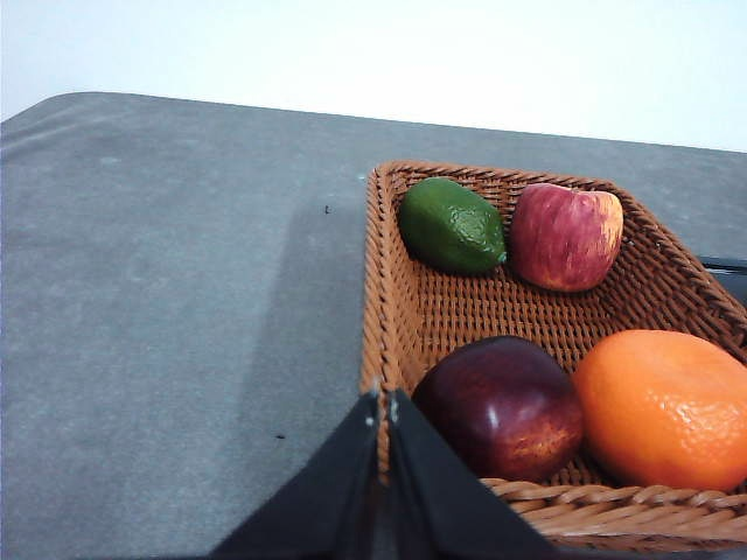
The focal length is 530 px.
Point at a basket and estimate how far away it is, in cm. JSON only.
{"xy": [385, 268], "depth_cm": 27.1}
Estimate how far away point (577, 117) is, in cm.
70.3
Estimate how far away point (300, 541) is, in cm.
7.1
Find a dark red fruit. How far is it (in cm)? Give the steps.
Location: (502, 404)
Edge pixels: (458, 350), (559, 469)
Apparent size = √((559 - 458)² + (469 - 350)²) = 156 px
Actual size ≈ 5.9 cm
Distance from the camera = focal length × actual size / apparent size = 530 × 5.9 / 156 = 20.0 cm
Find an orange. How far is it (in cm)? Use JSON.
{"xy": [660, 408], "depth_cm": 20.6}
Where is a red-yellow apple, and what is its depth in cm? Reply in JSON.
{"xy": [566, 233], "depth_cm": 32.9}
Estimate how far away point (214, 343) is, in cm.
30.7
